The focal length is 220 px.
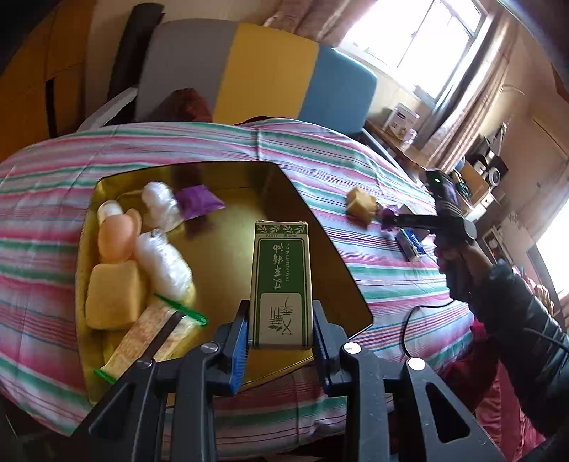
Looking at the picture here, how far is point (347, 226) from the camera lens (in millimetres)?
386

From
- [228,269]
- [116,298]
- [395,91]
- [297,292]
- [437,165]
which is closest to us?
[297,292]

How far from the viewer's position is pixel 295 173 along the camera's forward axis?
0.427 metres

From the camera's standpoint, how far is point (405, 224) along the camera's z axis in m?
0.320

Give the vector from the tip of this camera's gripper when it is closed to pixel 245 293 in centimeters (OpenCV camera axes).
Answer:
(-3.8, 1.6, 11.1)

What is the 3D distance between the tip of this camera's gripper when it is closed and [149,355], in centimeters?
12.0

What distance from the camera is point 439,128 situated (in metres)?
1.232

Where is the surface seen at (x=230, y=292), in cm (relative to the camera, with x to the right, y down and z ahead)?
(-5.5, 4.9, 23.7)

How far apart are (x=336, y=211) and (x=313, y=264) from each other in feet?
0.527

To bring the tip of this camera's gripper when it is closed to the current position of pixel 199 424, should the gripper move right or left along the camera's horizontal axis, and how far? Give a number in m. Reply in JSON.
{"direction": "left", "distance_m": 0.021}

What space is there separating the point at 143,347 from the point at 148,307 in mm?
41

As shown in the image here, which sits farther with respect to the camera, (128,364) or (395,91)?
(395,91)

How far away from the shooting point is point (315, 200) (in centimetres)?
39.5

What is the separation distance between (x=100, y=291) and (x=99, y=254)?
0.061m

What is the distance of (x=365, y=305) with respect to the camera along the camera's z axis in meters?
0.213

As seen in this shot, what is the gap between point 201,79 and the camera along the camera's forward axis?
0.670 meters

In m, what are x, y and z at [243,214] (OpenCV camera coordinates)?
(-0.053, -0.049, 0.313)

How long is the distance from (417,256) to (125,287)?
47.7 cm

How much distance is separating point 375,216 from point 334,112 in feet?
2.435

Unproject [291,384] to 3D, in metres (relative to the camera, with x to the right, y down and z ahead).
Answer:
(0.012, 0.139, 0.192)

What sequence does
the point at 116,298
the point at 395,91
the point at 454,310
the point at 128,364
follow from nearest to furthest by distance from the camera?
1. the point at 128,364
2. the point at 116,298
3. the point at 454,310
4. the point at 395,91

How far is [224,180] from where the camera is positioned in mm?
317

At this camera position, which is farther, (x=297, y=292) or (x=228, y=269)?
(x=228, y=269)

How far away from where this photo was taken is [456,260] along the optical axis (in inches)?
10.33

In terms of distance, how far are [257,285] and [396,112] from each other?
1452mm

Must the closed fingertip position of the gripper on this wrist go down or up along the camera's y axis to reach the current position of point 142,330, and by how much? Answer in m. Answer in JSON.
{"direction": "down", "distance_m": 0.038}

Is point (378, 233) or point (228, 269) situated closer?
point (228, 269)
